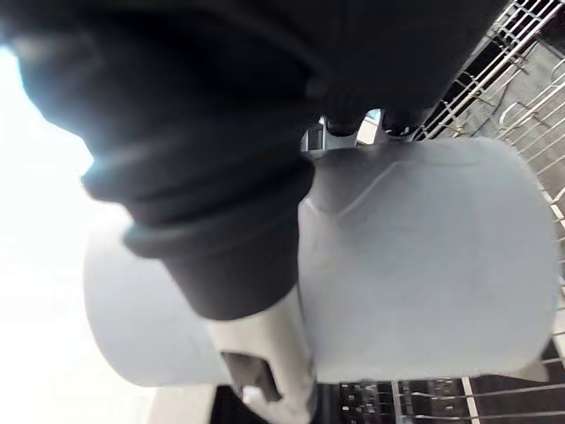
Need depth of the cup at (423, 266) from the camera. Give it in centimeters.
8.8
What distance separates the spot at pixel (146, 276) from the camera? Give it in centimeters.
9.3
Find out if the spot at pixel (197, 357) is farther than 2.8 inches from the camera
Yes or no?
Yes
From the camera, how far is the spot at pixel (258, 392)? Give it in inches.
3.2
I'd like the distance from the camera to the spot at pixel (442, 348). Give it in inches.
3.4
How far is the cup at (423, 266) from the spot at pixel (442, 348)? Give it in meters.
0.027
